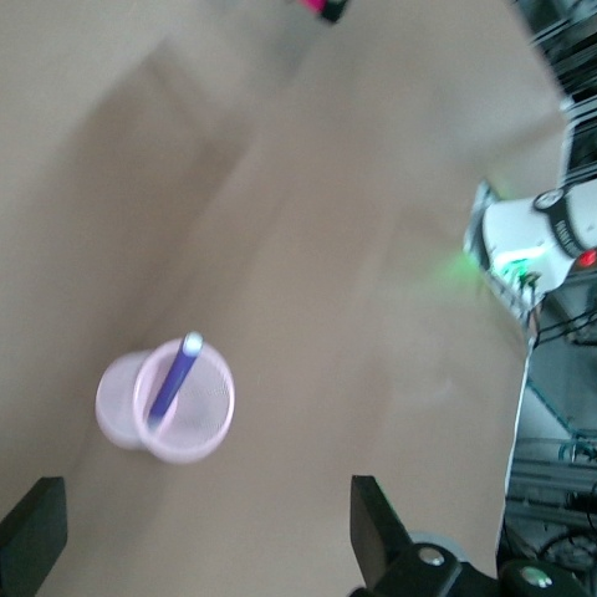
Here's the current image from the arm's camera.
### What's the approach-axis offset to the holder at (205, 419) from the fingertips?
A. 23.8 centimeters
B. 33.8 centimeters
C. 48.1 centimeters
A

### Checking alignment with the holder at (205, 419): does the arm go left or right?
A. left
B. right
A

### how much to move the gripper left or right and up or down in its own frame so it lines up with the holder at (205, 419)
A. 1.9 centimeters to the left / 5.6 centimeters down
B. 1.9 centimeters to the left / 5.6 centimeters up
A

